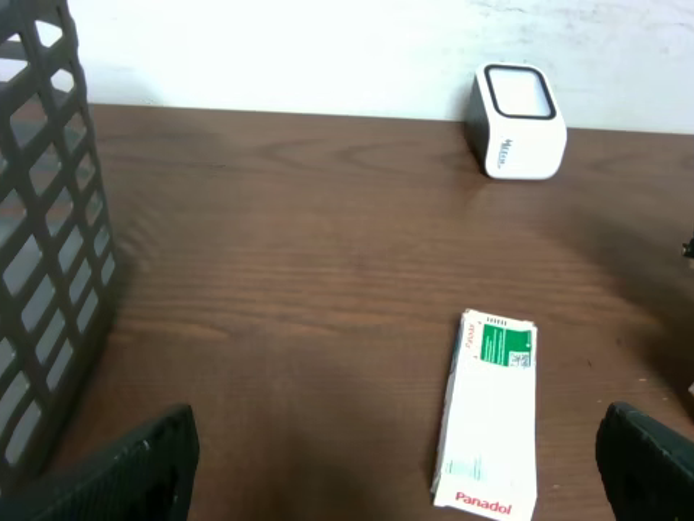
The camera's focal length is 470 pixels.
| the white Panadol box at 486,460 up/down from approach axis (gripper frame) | down: 5 inches |
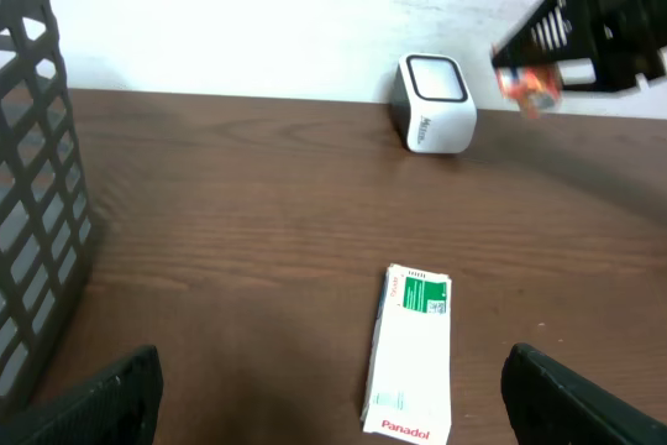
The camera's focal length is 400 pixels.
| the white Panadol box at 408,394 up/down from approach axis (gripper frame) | down: 5 inches |
